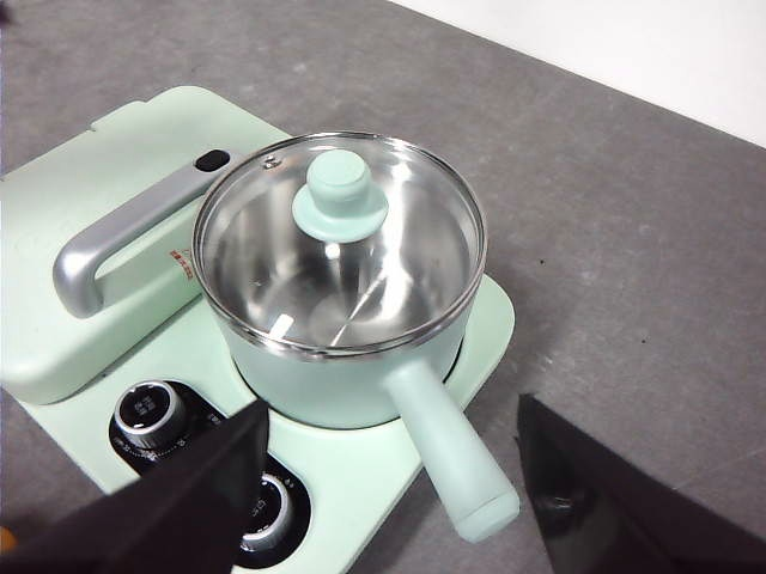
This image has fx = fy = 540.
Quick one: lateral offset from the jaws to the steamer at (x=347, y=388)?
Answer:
2.3cm to the left
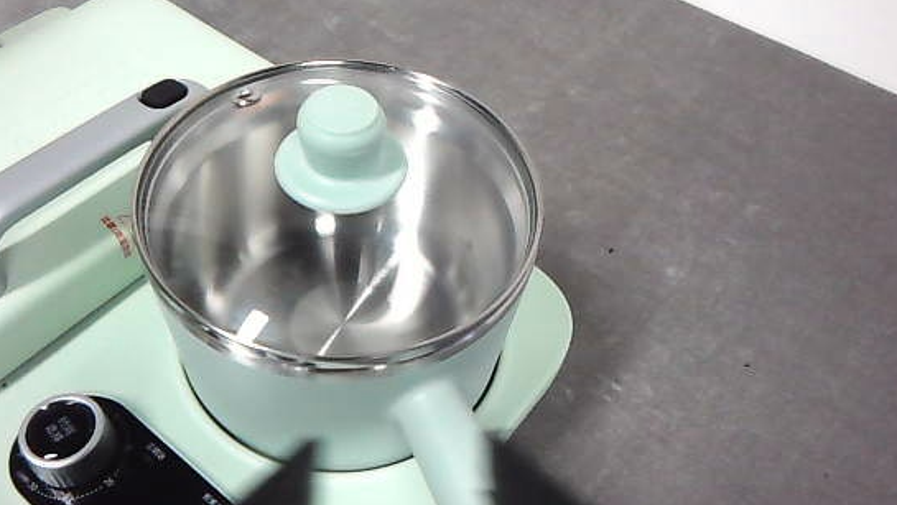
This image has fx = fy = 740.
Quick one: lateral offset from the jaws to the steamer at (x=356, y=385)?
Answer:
1.6cm to the left
